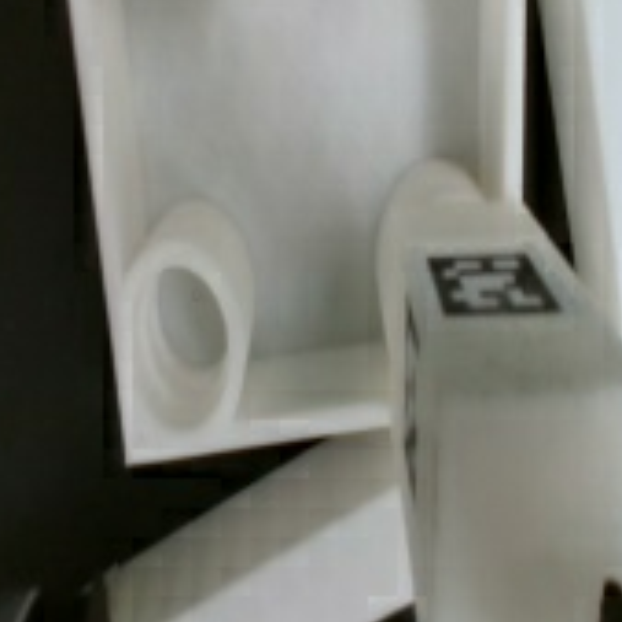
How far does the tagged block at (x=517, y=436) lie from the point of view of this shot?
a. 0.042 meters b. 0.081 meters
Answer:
b
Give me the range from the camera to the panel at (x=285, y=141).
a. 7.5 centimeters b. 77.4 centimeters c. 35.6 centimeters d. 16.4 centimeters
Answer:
d
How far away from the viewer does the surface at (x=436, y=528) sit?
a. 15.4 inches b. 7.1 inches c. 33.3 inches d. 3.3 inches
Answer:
d
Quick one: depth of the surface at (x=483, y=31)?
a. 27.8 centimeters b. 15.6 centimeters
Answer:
b
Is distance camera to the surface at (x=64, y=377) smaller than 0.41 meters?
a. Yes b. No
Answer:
a
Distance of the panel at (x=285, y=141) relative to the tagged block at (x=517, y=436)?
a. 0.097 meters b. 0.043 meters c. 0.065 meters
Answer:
a
